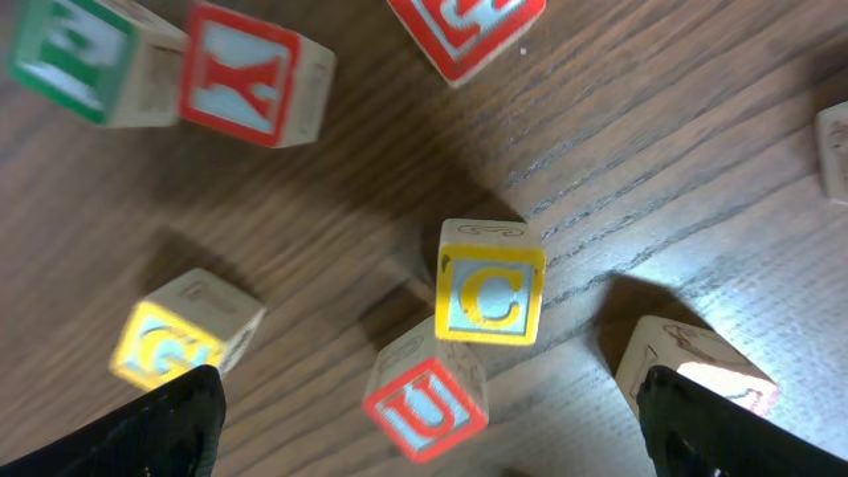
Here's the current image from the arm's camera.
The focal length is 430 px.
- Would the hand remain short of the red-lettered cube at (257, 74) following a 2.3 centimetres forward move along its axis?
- yep
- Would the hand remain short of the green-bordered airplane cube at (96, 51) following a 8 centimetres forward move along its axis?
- nope
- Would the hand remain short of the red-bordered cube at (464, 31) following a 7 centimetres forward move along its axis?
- nope
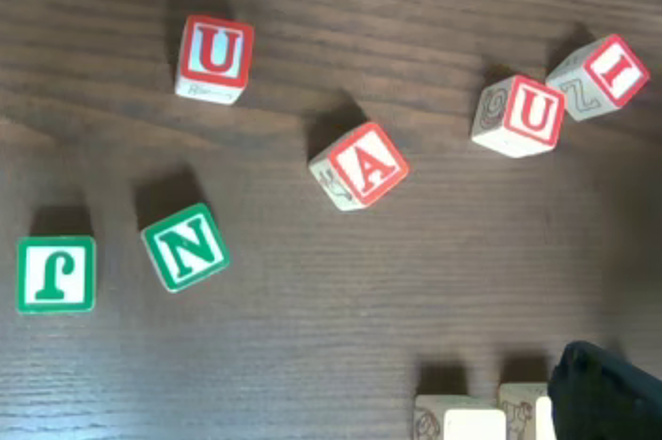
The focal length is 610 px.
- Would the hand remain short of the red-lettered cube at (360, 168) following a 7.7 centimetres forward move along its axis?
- yep
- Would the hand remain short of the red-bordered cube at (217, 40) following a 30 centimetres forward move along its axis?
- nope
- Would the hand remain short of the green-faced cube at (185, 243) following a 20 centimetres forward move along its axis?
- nope
